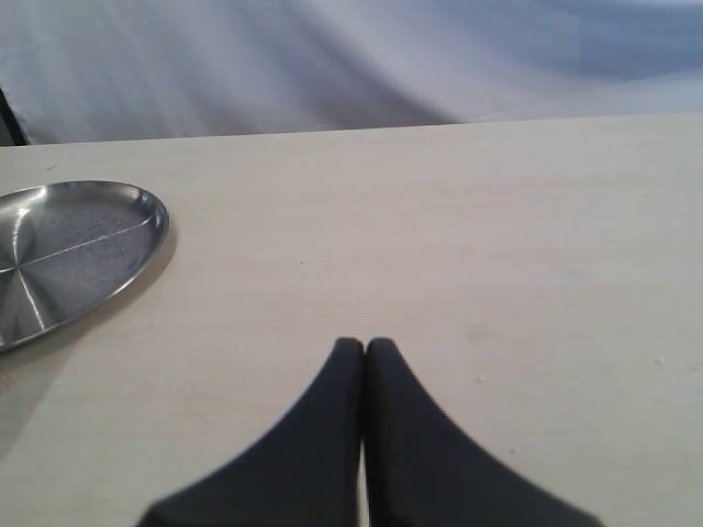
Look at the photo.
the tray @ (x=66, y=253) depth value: 453 millimeters.
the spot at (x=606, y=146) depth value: 539 millimeters.
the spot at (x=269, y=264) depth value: 428 millimeters.
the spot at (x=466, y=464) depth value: 66 millimeters.
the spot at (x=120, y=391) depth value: 336 millimeters.
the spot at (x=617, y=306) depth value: 361 millimeters.
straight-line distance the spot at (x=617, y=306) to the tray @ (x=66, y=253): 424 millimeters.
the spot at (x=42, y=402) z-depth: 334 millimeters.
